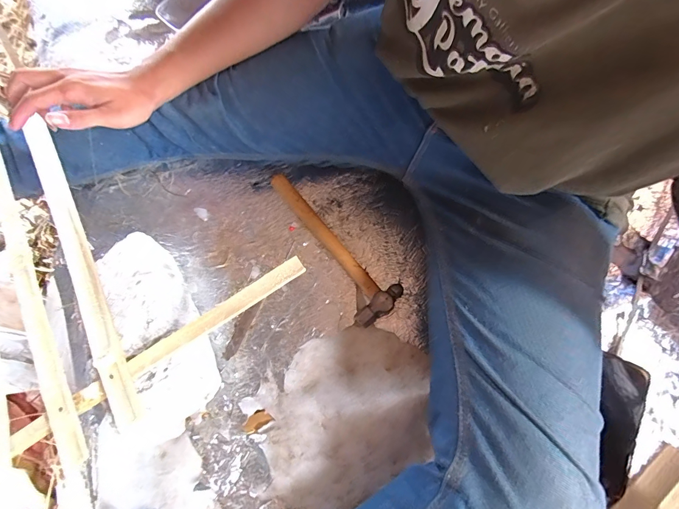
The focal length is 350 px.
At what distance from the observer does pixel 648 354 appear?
45.0 centimetres

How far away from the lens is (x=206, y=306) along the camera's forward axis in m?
0.51

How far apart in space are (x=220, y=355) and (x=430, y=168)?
0.38 meters

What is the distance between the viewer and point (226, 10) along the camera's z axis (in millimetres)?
409

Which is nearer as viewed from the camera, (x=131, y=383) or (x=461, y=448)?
(x=461, y=448)

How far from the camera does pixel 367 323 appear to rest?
479 millimetres

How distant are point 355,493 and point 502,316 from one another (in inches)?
11.15

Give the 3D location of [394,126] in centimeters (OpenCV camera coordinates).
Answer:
(6.8, -15.8, 42.7)

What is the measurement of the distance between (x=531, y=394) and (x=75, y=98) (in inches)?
22.04

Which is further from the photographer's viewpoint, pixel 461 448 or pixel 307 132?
pixel 307 132

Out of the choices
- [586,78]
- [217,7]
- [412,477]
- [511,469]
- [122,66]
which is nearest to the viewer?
[586,78]

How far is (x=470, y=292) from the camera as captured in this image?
1.198ft

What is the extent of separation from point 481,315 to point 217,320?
11.37 inches

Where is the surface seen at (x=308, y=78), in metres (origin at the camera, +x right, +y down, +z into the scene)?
(-0.039, -0.222, 0.436)

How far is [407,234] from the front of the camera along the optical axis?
20.60 inches

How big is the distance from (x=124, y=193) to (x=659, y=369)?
82.4cm

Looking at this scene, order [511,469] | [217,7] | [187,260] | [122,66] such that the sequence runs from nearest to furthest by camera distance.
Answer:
[511,469]
[217,7]
[187,260]
[122,66]

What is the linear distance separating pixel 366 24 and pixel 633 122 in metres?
0.33

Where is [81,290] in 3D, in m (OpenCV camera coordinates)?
(-0.311, 0.043, 0.418)

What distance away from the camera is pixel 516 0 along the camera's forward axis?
0.699 ft

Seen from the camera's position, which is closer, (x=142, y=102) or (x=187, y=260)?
(x=142, y=102)

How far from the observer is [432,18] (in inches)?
11.23

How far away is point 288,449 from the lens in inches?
17.15
